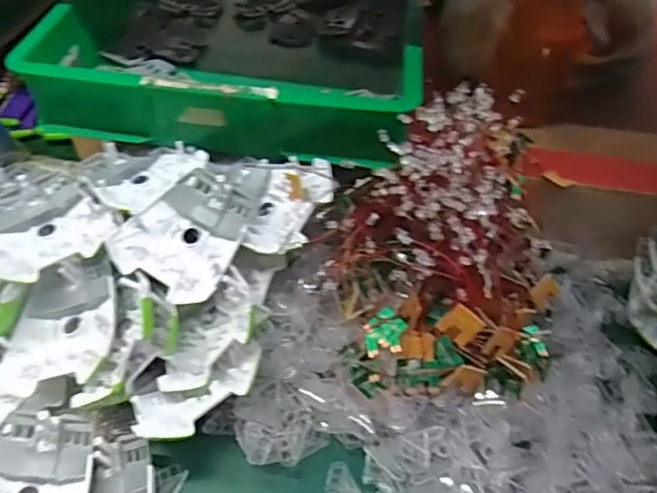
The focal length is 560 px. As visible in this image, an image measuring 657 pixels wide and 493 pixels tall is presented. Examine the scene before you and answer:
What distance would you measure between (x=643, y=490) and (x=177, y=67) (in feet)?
1.88

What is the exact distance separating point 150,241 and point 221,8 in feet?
1.24

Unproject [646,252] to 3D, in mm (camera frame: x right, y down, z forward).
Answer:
(302, 5, 537)

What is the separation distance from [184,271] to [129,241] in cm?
5.3

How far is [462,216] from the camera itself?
1.313ft

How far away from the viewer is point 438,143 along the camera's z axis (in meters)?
0.42

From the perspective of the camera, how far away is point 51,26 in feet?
1.68

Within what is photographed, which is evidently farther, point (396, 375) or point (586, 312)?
point (586, 312)

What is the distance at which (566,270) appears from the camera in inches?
22.27

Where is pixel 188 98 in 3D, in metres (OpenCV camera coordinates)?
(-0.123, -0.130, 0.478)

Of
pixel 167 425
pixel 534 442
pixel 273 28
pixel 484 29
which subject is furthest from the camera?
pixel 273 28

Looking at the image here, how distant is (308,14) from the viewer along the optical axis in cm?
69.2

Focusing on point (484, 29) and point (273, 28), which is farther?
point (273, 28)

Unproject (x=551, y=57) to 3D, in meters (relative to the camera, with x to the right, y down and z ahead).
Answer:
(0.216, -0.184, 0.537)

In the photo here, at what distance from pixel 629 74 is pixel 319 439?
1.785 ft

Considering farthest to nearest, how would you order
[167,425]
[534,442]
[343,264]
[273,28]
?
[273,28] > [343,264] > [534,442] > [167,425]

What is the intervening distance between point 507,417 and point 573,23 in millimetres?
358

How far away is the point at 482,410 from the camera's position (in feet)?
1.44

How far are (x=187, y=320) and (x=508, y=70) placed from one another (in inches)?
15.98

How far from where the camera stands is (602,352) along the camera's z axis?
501mm

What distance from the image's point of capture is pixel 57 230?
485 mm

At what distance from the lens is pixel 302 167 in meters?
0.49

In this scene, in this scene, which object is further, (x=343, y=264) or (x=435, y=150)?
(x=343, y=264)
